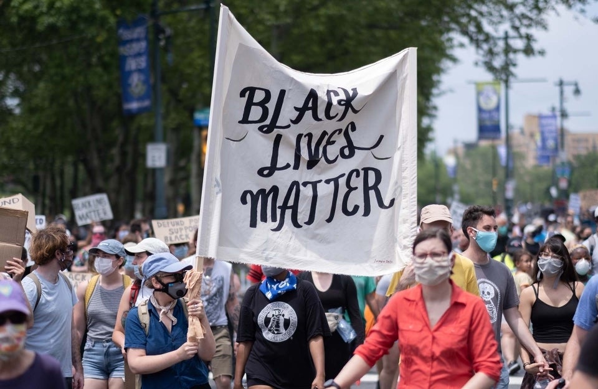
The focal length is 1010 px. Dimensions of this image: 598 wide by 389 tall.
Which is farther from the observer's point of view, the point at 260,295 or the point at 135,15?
the point at 135,15

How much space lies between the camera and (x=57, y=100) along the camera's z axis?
101ft

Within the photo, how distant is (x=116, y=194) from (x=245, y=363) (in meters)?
27.6

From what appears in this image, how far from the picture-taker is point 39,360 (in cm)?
435

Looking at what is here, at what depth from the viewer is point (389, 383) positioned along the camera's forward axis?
929 centimetres

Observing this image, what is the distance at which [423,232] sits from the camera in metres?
4.85

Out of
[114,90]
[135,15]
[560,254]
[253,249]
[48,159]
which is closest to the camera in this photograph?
[253,249]

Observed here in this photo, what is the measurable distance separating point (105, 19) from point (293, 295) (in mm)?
15328

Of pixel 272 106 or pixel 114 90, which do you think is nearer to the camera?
pixel 272 106

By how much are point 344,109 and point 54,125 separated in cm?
2939

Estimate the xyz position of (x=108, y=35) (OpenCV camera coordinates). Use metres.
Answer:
(-4.13, -3.44, 21.81)

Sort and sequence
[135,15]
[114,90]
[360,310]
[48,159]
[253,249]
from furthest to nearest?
[48,159], [114,90], [135,15], [360,310], [253,249]

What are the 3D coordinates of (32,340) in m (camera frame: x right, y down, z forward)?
(-1.76, 0.97, 6.64)

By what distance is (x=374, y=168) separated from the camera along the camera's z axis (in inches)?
253

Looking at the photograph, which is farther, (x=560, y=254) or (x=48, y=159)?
(x=48, y=159)

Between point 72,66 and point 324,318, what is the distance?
17.3m

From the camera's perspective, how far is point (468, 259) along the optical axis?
6.18 m

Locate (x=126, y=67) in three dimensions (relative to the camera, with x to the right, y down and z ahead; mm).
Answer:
(-3933, -2902, 23000)

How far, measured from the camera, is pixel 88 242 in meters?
17.0

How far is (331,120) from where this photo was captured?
6574mm

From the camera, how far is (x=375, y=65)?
21.9 feet

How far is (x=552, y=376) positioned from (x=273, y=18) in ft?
62.1

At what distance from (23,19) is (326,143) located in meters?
16.8
